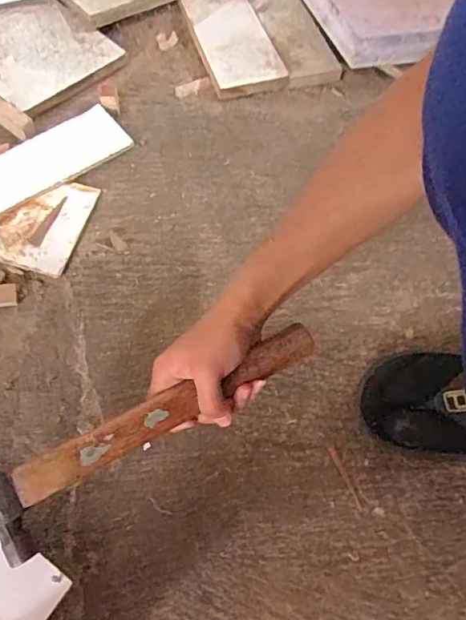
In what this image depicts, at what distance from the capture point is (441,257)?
0.623 m

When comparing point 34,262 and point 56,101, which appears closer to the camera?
point 34,262

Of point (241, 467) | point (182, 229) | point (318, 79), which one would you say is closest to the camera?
point (241, 467)

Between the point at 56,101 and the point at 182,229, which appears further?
the point at 56,101

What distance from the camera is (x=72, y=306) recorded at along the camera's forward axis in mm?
539

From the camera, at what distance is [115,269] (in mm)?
568

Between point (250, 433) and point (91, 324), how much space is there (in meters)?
0.210

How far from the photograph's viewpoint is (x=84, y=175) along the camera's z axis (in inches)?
24.43

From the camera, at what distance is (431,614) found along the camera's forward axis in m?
0.428

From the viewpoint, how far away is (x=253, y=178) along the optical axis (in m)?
0.661

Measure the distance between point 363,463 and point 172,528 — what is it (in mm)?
197

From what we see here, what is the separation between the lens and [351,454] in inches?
19.40

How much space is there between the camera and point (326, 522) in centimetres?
45.6

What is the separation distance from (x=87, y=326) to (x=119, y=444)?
185mm

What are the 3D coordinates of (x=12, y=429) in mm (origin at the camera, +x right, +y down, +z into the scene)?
(-221, 120, 457)

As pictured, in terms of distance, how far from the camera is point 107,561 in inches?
16.38

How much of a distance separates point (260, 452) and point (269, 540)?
0.268 feet

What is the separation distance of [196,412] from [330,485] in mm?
164

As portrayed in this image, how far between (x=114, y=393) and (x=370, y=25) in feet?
1.873

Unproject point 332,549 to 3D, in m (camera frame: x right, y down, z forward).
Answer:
(0.089, 0.221, 0.445)

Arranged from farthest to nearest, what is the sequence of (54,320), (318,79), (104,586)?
(318,79)
(54,320)
(104,586)

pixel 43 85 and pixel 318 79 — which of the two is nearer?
pixel 43 85

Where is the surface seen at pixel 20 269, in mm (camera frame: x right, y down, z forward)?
(-250, -46, 552)
